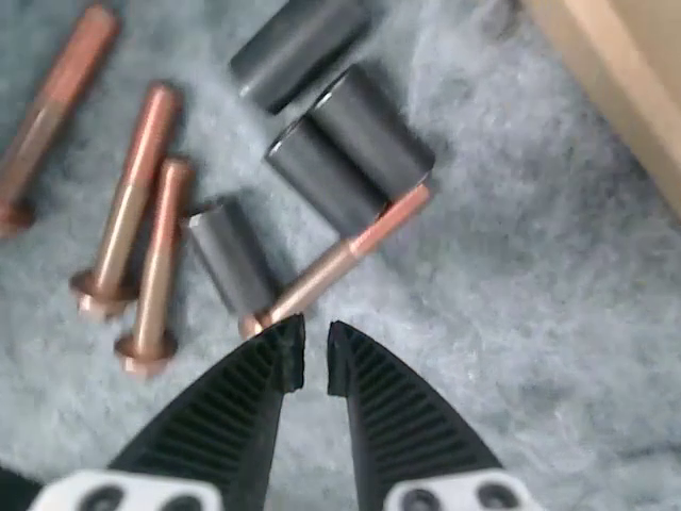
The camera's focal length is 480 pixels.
The point at (114, 213) is it farther from camera than the point at (380, 364)?
[A] Yes
[B] No
A
What is the distance between the camera and the point at (163, 298)?
[A] 8.3 centimeters
[B] 16.1 centimeters
B
From the point at (601, 279), how far is the point at (163, 298)?
[A] 20.8 centimeters
[B] 14.6 centimeters
B
